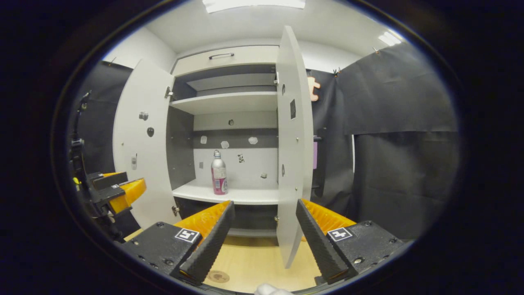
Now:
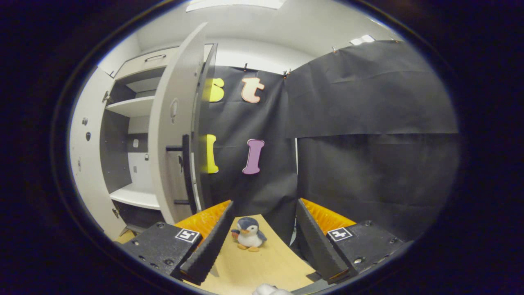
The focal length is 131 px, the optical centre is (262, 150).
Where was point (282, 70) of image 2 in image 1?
[332, 69]
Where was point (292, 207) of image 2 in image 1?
[346, 202]
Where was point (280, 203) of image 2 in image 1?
[335, 198]
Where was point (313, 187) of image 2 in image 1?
[370, 182]
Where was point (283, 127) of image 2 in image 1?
[341, 124]
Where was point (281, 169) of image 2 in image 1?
[338, 165]
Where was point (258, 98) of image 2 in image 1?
[316, 97]
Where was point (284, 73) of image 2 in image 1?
[334, 71]
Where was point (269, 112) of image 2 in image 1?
[327, 110]
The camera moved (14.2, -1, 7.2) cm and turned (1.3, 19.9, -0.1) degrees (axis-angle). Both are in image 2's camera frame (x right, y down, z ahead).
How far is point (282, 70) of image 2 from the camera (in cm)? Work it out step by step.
Match in image 1: (332, 69)
Lens distortion: too large to triangulate
Depth by eye ≈ 107.7 cm
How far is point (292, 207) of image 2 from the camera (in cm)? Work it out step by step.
Match in image 1: (346, 202)
Lens distortion: too large to triangulate
Depth by eye ≈ 111.4 cm
